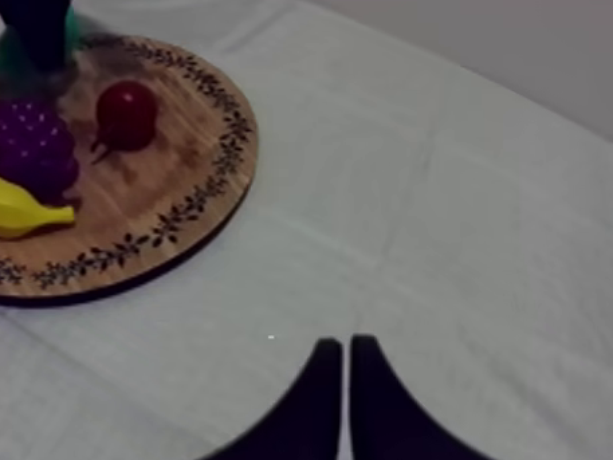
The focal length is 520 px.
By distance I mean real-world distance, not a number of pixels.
Give an estimate of the distance between the spot at column 600, row 317 and the spot at column 487, row 246. Tell me briefly. About 0.107 meters apart.
Can you tell how far the spot at column 592, row 161 is from the camera? Tell me briefly. The spot at column 592, row 161 sits about 0.510 meters away.
Please report the distance between the lens and the spot at column 487, row 246. Tell me briefly. It's 0.381 meters away.
Let me know the depth of the spot at column 318, row 297. Tell me briefly. I'd say 0.319 meters.
Is it the spot at column 600, row 317 or the spot at column 158, row 425 that's closer to the camera? Tell me briefly. The spot at column 158, row 425, I think.
So how far away from us is the spot at column 604, row 113 in this picture? Tell me briefly. Estimated at 0.541 meters.
